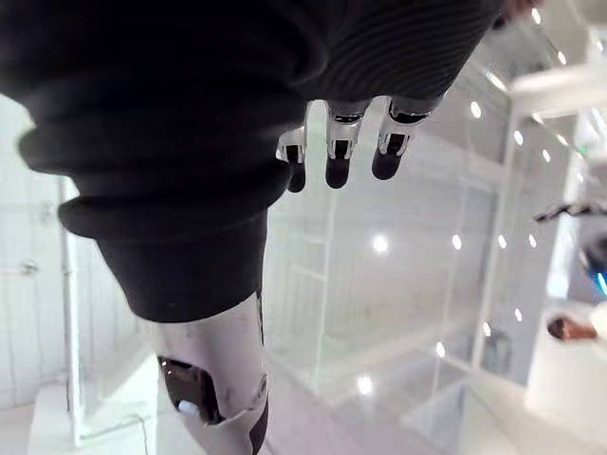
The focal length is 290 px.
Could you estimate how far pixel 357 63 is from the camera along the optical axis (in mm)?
63

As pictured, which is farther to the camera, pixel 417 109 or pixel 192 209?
pixel 417 109

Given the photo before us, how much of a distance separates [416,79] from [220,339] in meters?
0.079

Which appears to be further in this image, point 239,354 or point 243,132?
point 239,354

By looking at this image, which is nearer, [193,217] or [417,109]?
[193,217]

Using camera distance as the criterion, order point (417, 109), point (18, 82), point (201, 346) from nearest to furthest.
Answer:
point (18, 82)
point (201, 346)
point (417, 109)

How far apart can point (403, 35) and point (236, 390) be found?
8.8cm

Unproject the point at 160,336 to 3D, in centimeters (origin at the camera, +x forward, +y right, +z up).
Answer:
(6.7, -3.2, -2.3)

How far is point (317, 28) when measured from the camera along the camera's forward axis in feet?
0.156

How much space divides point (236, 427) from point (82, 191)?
0.224ft

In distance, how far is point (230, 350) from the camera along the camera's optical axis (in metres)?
0.069

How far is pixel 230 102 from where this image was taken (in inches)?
1.82

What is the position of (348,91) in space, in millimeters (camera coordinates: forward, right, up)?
(72, 13, 37)

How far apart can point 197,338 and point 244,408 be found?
0.025m

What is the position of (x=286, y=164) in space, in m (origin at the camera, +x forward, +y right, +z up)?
(0.065, -0.002, 0.017)

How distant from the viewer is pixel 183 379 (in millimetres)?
70

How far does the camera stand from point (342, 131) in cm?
14.4

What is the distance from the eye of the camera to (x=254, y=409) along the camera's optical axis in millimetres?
78

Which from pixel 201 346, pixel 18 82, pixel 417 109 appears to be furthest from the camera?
pixel 417 109

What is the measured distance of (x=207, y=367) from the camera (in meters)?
0.069

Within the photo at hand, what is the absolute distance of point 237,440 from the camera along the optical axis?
0.260ft

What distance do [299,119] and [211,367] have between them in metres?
0.060
